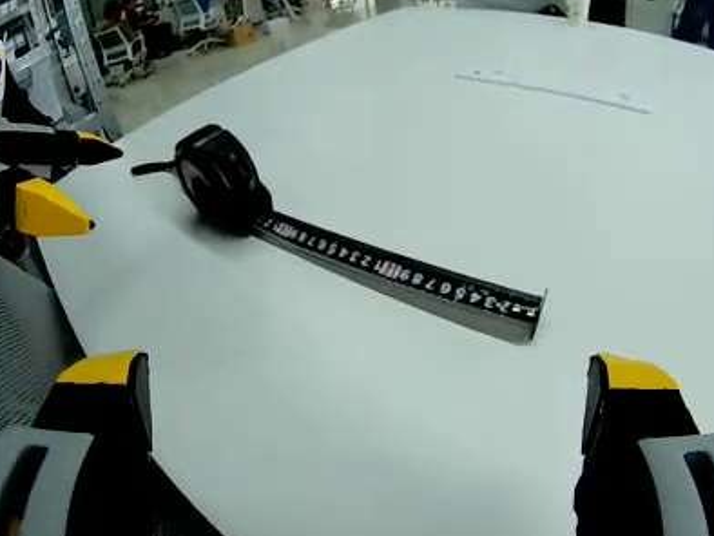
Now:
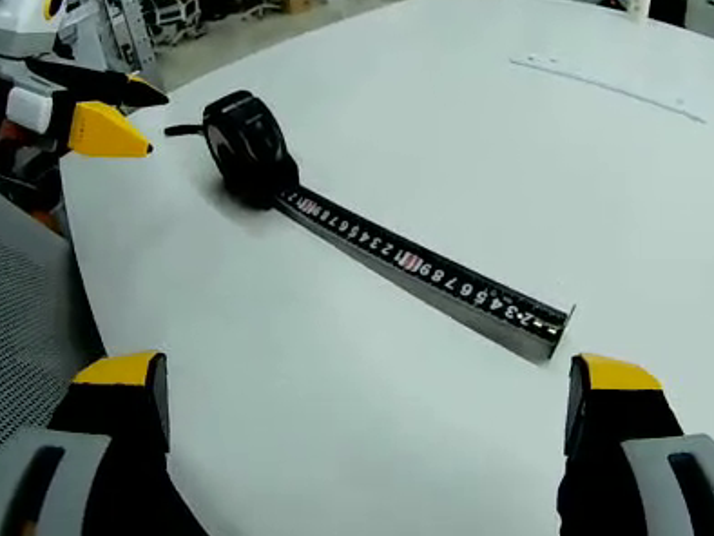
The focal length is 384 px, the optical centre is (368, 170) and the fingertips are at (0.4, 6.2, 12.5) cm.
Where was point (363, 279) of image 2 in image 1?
[344, 291]
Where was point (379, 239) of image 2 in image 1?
[358, 253]
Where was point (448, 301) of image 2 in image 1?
[429, 300]
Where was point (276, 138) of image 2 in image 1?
[249, 168]
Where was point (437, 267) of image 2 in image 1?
[416, 271]
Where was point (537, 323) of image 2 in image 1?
[516, 309]
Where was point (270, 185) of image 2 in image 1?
[247, 213]
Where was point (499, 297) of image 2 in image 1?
[477, 291]
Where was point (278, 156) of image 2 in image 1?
[251, 185]
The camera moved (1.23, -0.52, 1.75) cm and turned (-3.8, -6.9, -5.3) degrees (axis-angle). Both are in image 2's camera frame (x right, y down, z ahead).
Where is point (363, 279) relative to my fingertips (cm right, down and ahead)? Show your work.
In image 1: (344, 291)
Lens distortion: small
Corrected for the turn = (344, 291) rotated by (3.8, 6.9, 5.3) degrees = (381, 263)
Parallax in x = 381 − 363 = 18 px
Pixels from centre = 381 − 368 = 13 px
Depth = (focal length × move right − pixels from centre × move ahead) ÷ parallax = (384 × 1.23 − 13 × 1.75) ÷ 18 = (472.32 − 22.75) ÷ 18 = 449.57 ÷ 18 = 25.0 cm
Right of the camera ≈ -0.4 cm
Down from the camera ≈ 7.3 cm
Offset = (right, down, depth) − fingertips = (-0.4, 7.3, 25.0) − (0.4, 6.2, 12.5) = (-0.8, 1.1, 12.5) cm
Between the fingers? no
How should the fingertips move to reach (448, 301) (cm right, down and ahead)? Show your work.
In image 1: (429, 300)
Lens distortion: small
Corrected for the turn = (429, 300) rotated by (3.8, 6.9, 5.3) degrees = (464, 282)
Parallax in y = 282 − 301 = -19 px
Pixels from centre = 282 − 170 = 112 px
Depth = (focal length × move down − pixels from centre × move ahead) ÷ parallax = (384 × (-0.52) − 112 × 1.75) ÷ (-19) = (-199.68 − 196) ÷ (-19) = -395.68 ÷ (-19) = 20.8 cm
Right of the camera ≈ 4.6 cm
Down from the camera ≈ 7.5 cm
Offset = (right, down, depth) − fingertips = (4.6, 7.5, 20.8) − (0.4, 6.2, 12.5) = (4.2, 1.3, 8.3) cm
Between the fingers? no
